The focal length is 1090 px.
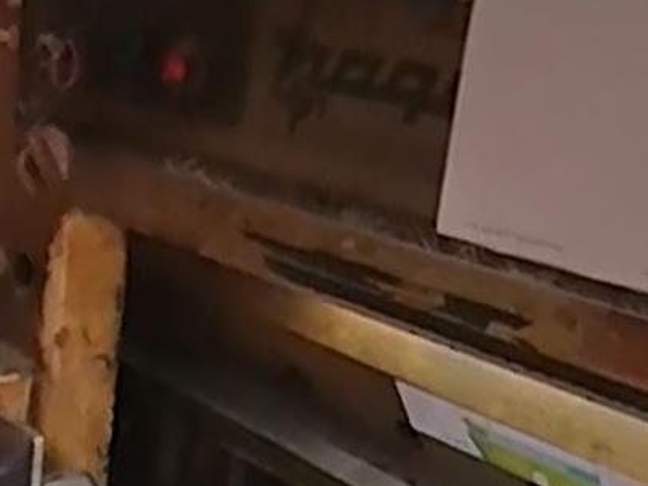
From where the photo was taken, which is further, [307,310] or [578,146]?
[307,310]

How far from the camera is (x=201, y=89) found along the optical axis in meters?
0.60

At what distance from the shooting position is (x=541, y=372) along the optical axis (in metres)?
0.53

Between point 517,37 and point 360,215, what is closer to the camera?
point 517,37

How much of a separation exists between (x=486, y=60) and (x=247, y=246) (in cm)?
22.4

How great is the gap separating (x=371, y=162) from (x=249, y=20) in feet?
0.36

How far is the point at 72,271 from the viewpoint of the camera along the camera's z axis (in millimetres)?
806

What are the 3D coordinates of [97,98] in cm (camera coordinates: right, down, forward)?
(-13.6, -8.7, 64.3)

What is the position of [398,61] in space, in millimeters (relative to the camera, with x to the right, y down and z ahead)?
(34, -84, 510)

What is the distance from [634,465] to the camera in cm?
57.9

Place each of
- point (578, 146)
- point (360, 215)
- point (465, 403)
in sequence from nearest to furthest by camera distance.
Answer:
1. point (578, 146)
2. point (360, 215)
3. point (465, 403)

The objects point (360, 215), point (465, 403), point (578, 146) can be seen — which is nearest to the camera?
point (578, 146)

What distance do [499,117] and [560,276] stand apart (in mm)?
71

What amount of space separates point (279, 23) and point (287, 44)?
12 millimetres

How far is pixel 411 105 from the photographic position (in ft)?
1.68

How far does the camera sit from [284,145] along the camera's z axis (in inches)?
22.10

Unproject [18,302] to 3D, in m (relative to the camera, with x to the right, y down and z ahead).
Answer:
(-0.236, 0.046, 0.824)

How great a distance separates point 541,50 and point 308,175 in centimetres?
14.3

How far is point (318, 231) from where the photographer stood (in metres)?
0.61

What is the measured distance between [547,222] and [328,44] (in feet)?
0.49

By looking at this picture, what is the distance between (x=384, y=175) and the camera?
20.45 inches

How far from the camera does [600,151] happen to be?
442 millimetres
